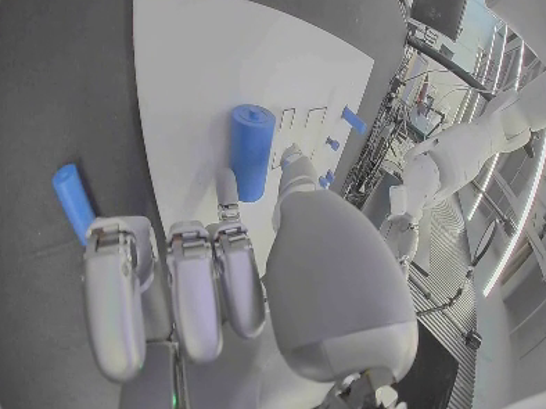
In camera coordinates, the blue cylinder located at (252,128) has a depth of 120 millimeters.
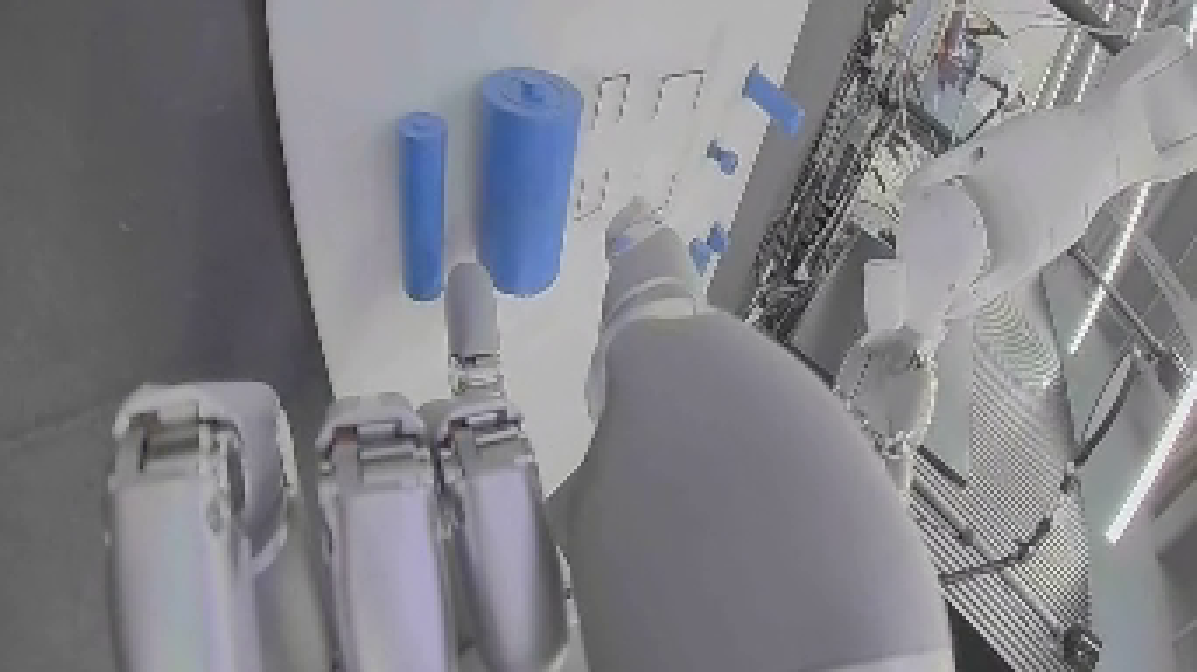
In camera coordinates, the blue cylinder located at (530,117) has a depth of 131 millimeters.
